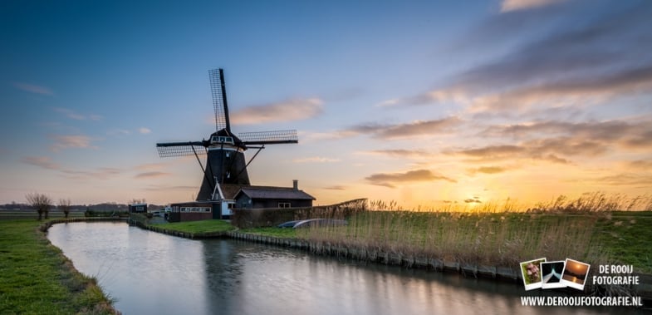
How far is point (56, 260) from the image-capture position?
11.9 m

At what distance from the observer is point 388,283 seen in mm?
10766

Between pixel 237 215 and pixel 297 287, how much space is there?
18.4 m

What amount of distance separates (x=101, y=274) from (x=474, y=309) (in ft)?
40.9

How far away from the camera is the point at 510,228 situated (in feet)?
49.9

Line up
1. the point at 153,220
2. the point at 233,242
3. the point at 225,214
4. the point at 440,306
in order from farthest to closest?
the point at 153,220, the point at 225,214, the point at 233,242, the point at 440,306

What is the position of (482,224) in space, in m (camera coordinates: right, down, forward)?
(6.68, 2.86, 15.01)

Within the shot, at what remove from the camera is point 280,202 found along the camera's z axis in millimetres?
33219

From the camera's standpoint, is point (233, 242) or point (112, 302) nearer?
point (112, 302)

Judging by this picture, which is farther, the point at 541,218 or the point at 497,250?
the point at 541,218

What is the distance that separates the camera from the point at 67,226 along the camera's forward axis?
133 ft

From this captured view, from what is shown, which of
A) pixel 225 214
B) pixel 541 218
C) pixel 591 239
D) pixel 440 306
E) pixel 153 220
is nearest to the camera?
pixel 440 306

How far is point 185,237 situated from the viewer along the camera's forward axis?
84.7 ft

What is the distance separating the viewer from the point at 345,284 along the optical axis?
1075 centimetres

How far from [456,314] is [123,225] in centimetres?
4706

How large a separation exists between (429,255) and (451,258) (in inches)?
29.6

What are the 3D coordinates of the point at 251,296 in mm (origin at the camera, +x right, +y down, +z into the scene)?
(-2023, 3754, 9547)

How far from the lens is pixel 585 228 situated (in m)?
9.62

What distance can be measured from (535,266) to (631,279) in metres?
2.07

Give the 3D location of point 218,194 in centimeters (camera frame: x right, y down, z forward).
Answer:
(-1039, 360, 3394)

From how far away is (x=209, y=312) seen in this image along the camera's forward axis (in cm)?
813

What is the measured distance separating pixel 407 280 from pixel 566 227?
4.66 metres
